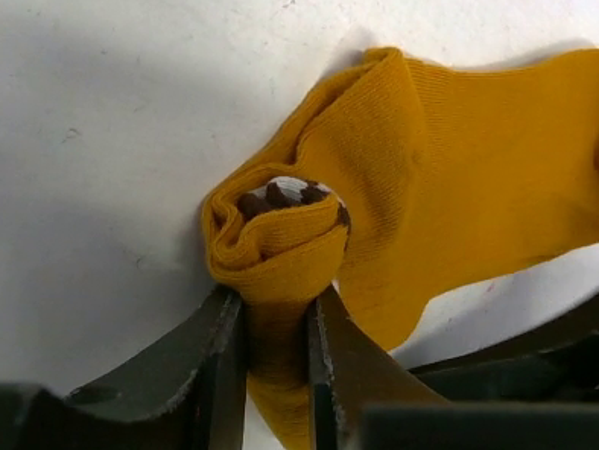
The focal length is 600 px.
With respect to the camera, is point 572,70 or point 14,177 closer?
point 14,177

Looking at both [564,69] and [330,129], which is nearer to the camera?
[330,129]

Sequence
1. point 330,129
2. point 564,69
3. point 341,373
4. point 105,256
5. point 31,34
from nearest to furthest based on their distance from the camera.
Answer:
point 341,373 < point 31,34 < point 105,256 < point 330,129 < point 564,69

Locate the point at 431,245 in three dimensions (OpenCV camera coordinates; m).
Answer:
(0.043, 0.007, 0.196)

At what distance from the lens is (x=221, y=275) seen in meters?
0.126

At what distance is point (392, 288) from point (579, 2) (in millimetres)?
140

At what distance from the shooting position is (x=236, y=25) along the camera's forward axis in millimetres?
136

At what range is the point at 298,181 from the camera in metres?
0.141

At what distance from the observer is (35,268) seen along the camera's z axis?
0.402 feet

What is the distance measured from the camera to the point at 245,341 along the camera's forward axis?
0.361ft

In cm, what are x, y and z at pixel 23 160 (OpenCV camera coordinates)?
(-5.3, -1.3, 11.5)

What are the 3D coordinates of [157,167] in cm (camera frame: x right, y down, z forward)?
(-3.2, -1.3, 13.4)

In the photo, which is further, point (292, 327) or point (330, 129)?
point (330, 129)

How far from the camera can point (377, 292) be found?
0.184 meters

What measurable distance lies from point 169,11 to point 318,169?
5.4cm

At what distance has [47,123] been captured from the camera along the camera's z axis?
4.57 inches

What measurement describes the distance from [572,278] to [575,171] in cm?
8.0

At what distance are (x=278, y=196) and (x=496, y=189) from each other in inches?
4.25

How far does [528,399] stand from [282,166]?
0.420 feet

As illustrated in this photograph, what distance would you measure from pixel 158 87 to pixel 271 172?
0.113 ft

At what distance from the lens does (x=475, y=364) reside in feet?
0.662

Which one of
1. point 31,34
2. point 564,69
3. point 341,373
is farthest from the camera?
point 564,69

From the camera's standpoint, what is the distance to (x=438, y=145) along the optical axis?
183 millimetres
